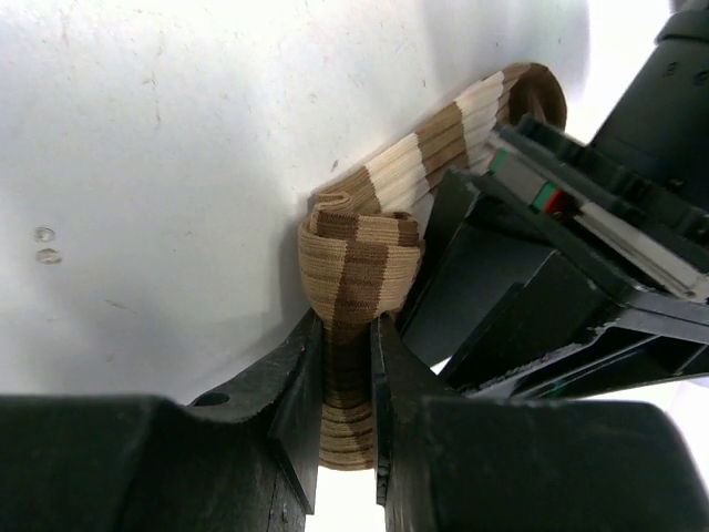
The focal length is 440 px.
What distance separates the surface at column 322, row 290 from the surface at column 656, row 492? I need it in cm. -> 10.5cm.
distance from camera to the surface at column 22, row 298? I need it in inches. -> 3.9in.
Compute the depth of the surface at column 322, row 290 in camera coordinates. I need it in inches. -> 5.1in.
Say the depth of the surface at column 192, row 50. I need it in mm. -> 108mm.
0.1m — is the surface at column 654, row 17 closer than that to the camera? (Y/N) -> N.
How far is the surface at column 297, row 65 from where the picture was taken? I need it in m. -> 0.128m.
